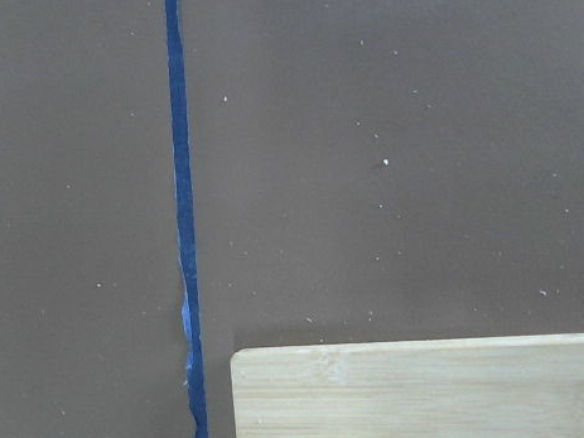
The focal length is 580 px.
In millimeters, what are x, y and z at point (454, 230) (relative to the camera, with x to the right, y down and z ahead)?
(78, 5, 287)

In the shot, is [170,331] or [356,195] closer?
[356,195]

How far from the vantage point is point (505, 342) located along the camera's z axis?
269mm

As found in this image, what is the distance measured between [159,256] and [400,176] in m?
0.138

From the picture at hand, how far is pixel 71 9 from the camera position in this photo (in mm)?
340

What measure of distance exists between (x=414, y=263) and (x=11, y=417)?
25.4 centimetres

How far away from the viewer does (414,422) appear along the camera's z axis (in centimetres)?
27.5

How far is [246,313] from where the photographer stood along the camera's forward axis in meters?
0.310

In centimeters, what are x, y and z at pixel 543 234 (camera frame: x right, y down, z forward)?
(11.5, 0.7, 27.8)

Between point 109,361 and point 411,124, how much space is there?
211 millimetres

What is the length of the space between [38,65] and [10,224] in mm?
99

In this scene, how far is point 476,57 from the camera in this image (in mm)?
286

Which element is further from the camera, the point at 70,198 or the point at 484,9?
the point at 70,198

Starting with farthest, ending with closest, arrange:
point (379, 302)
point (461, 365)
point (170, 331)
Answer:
point (170, 331), point (379, 302), point (461, 365)

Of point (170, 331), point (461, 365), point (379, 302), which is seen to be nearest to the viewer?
point (461, 365)

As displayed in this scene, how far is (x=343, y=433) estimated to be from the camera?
28.2cm

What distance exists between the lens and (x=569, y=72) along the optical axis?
276mm

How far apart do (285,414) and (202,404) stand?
0.052m

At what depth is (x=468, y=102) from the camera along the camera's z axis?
0.287m

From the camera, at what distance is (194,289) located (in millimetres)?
318

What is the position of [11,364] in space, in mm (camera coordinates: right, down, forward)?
(-169, 88, 345)

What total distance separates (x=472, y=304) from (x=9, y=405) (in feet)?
0.892

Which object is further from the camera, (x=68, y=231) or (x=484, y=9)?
(x=68, y=231)
